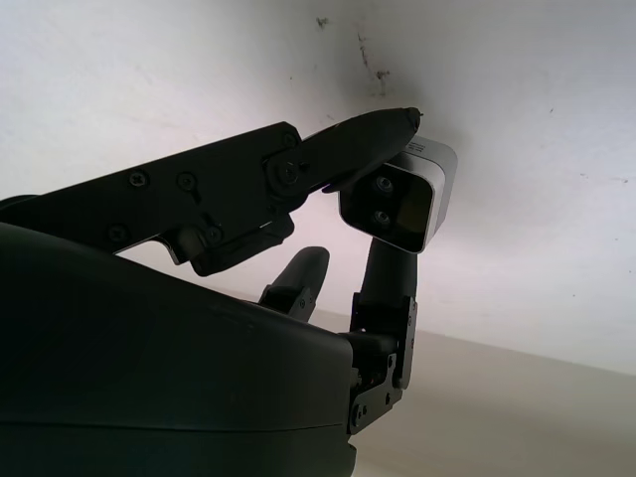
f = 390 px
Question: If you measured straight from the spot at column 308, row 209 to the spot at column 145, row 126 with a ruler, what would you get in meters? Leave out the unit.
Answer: 0.118

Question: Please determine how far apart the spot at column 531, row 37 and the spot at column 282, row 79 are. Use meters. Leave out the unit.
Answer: 0.095

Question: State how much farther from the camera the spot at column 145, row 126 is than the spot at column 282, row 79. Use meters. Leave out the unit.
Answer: 0.060

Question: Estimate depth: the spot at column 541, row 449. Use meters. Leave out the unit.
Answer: 0.702

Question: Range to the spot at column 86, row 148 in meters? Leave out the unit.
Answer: 0.273

